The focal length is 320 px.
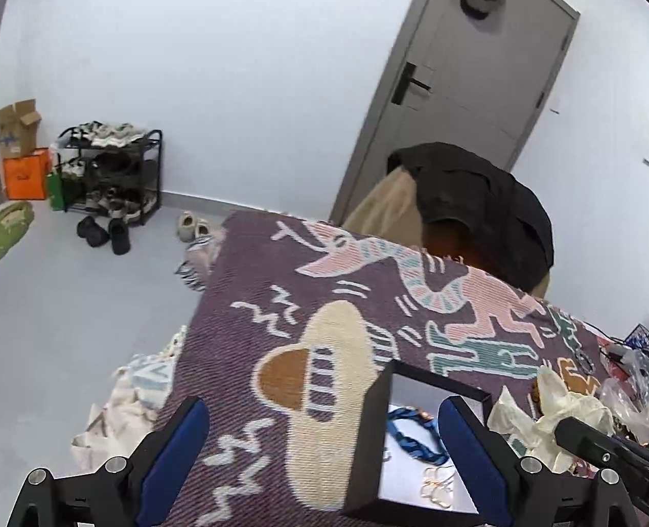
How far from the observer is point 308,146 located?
1566mm

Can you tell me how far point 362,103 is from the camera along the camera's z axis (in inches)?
56.11

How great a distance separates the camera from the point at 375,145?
1549 mm

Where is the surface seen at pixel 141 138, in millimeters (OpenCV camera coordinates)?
(-915, -675, 1322)

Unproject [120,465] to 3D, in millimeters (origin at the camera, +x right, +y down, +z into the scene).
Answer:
(-56, 52, 58)

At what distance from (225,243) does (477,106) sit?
1.599 metres

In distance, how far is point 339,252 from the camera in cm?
42.5

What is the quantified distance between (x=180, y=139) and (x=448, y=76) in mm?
1419

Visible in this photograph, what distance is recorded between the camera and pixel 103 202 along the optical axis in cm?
140.7

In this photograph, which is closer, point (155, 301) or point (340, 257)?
point (340, 257)

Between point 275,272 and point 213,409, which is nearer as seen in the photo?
point 213,409

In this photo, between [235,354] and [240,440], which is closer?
[240,440]

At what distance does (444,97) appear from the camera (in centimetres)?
137.0

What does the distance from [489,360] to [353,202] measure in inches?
57.90

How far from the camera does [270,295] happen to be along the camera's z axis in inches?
13.03

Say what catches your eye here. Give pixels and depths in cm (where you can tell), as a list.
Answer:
- shoe rack [115,172]: 135.6 cm
- blue bracelet [414,435]
- black jewelry box [366,448]: 19.8 cm
- patterned purple blanket [279,274]: 36.3 cm

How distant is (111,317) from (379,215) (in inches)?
42.64

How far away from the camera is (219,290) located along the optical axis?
1.010ft
